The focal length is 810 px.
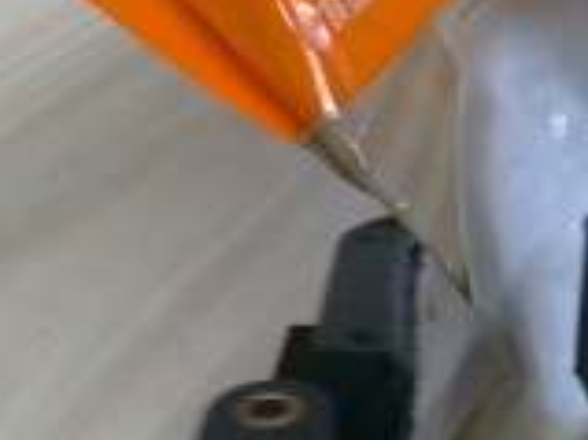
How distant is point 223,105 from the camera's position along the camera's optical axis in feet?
0.709

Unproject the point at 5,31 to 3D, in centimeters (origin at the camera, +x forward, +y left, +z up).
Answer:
(23.4, 7.7, 5.1)

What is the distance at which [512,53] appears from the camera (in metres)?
0.118

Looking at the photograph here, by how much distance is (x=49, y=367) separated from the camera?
0.175 m

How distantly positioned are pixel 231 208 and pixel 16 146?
56mm

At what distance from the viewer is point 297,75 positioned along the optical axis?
0.332 ft

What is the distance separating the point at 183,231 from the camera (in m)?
0.194

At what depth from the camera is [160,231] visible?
194mm

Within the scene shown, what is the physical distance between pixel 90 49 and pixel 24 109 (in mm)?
25

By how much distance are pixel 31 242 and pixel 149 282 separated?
0.029 meters

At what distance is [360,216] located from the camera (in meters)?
0.195

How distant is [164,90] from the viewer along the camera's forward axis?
0.720 feet

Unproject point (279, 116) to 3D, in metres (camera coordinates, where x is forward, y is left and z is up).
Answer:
(0.103, 0.001, 0.013)

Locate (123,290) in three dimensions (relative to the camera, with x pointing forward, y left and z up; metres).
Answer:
(0.185, 0.036, -0.016)

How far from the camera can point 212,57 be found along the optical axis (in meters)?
0.100
